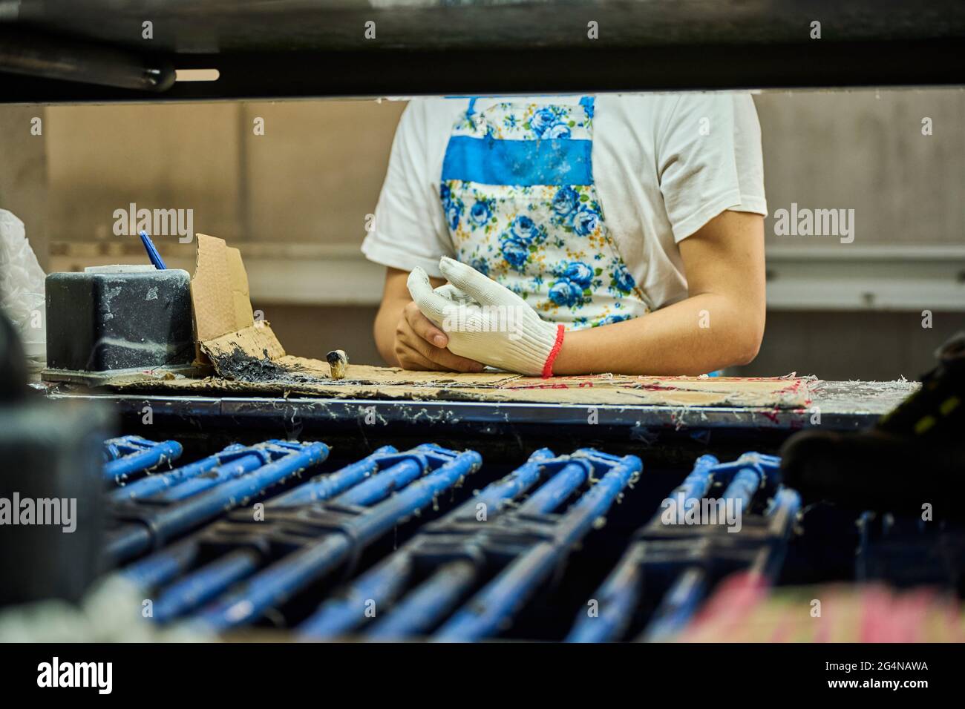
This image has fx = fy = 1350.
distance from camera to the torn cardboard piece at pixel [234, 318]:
1.50 meters
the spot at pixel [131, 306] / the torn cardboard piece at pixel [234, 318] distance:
0.15 meters
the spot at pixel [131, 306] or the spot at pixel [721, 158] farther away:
the spot at pixel [721, 158]
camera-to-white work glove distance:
1.52 meters
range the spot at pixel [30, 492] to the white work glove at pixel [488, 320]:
0.74 meters
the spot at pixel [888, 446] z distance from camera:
0.98 meters
